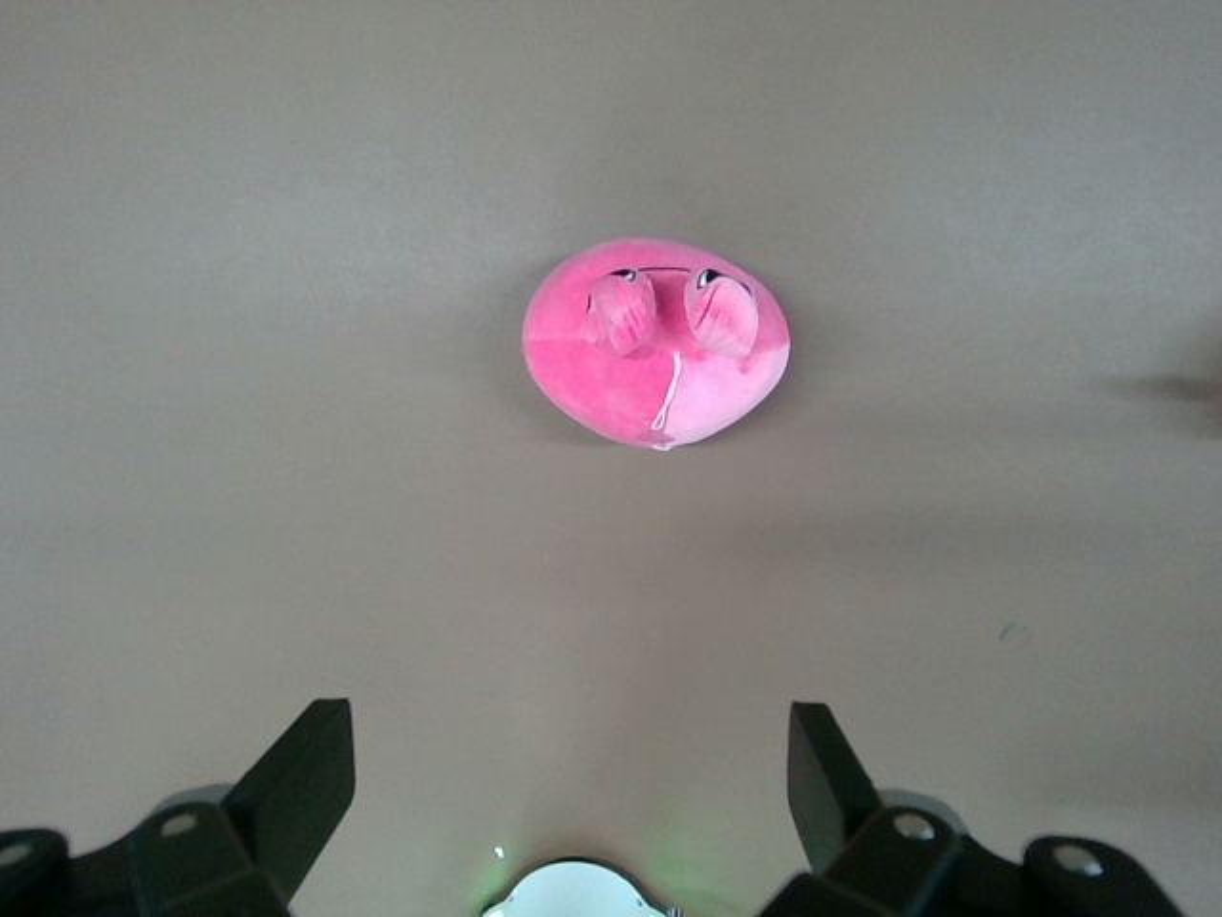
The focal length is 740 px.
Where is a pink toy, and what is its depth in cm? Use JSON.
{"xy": [655, 342], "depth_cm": 47.2}
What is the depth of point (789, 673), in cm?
67.5
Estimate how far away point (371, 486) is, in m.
0.65
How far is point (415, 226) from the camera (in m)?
0.60
